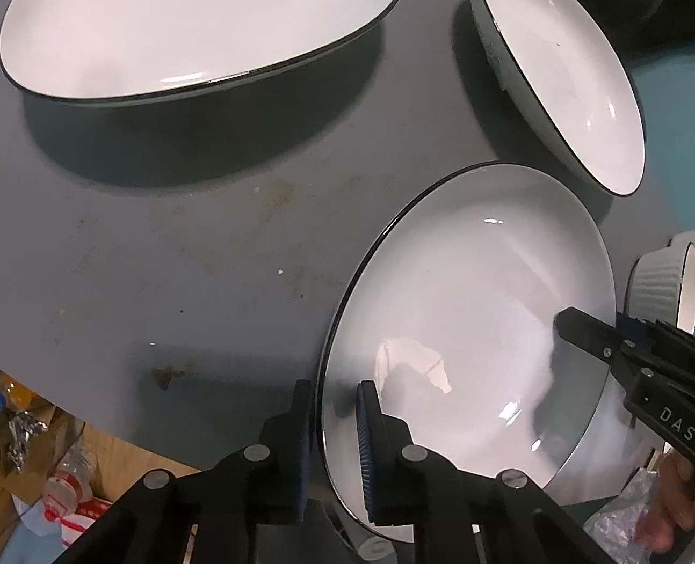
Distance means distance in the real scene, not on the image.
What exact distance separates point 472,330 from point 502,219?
52 mm

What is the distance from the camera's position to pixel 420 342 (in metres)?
0.132

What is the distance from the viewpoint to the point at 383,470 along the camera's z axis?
0.070m

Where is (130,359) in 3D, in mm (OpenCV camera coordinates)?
(-82, 28, 102)

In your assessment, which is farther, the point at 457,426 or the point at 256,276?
the point at 457,426

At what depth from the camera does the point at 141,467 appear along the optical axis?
685 millimetres

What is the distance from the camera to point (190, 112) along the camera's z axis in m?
0.101

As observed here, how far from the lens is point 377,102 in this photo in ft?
0.410

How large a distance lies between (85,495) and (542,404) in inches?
40.72

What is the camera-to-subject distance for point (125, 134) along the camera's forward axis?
94mm

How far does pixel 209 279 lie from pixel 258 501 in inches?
3.04

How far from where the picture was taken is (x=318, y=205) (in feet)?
0.397

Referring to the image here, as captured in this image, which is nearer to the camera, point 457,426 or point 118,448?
point 457,426

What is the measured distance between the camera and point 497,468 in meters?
0.145

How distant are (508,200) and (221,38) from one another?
0.133 m

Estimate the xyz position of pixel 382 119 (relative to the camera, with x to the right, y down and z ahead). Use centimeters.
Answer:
(1.5, -6.8, 12.6)

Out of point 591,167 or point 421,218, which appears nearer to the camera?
point 421,218
